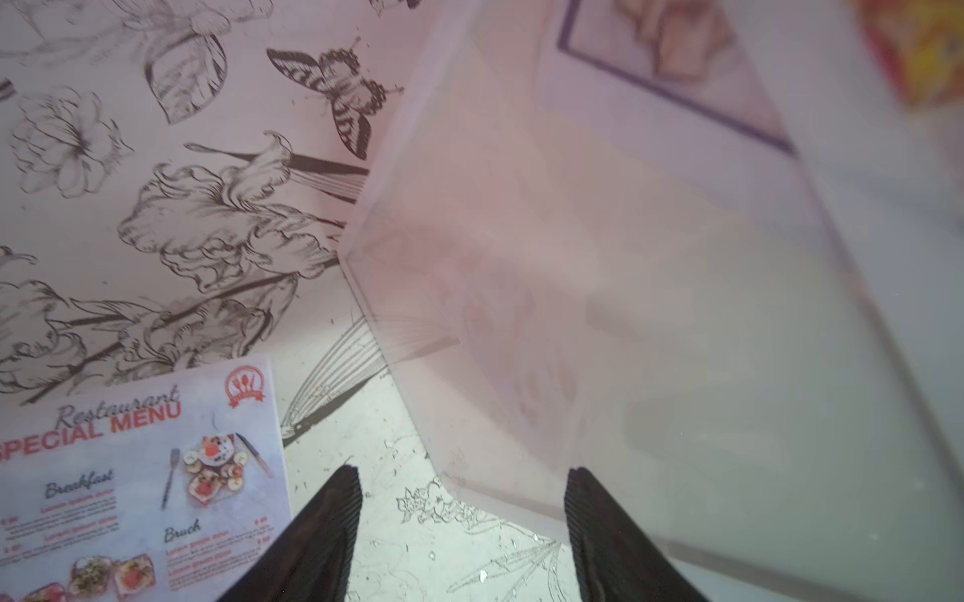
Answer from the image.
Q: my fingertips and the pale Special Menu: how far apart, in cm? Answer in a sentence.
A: The fingertips are 20 cm from the pale Special Menu.
